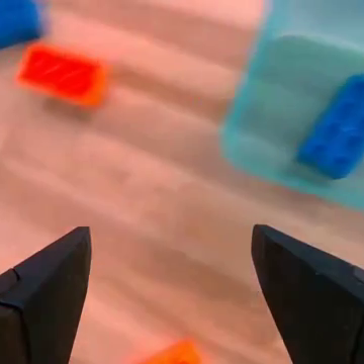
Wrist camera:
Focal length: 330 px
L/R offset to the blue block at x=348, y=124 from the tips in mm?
126 millimeters right
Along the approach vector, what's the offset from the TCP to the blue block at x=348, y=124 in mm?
122 millimeters
